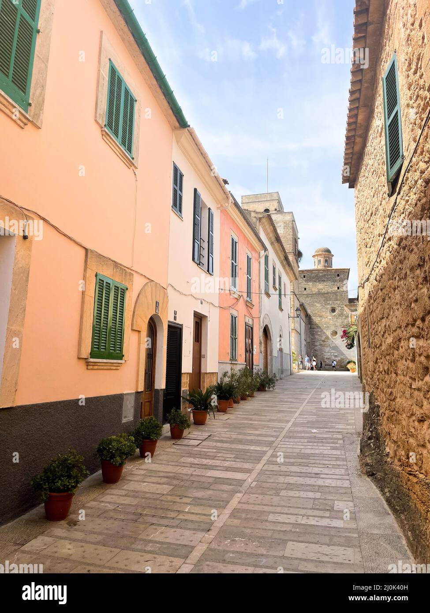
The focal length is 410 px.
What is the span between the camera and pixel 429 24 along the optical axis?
3186mm

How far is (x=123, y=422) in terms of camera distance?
20.9 ft

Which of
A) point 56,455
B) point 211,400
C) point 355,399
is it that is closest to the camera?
point 56,455

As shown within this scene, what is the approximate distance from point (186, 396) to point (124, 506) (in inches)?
189

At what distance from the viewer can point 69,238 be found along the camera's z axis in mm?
4996

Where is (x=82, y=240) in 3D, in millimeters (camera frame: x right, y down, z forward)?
(-1721, -855, 5301)

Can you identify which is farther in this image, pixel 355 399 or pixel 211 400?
pixel 355 399

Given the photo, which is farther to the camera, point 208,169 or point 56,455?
point 208,169

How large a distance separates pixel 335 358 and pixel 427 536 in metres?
41.8

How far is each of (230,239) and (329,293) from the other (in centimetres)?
3340

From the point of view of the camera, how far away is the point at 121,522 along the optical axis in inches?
160

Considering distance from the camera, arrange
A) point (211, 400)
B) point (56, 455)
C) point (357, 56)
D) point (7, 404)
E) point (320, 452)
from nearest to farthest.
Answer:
point (7, 404), point (56, 455), point (357, 56), point (320, 452), point (211, 400)

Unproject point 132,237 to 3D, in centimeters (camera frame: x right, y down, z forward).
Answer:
(-137, -116, 685)

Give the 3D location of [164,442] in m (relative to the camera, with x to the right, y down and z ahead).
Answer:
(-0.90, 2.42, 7.29)

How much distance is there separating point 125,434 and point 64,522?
1.61m

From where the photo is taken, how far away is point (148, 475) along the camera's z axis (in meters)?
5.54

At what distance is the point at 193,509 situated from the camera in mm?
4449

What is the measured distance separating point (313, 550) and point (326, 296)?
42994 millimetres

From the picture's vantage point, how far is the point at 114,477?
5148mm

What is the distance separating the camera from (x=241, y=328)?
48.8 feet

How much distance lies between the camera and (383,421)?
5215 mm

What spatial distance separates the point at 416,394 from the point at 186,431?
17.7ft

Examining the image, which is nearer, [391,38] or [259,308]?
[391,38]
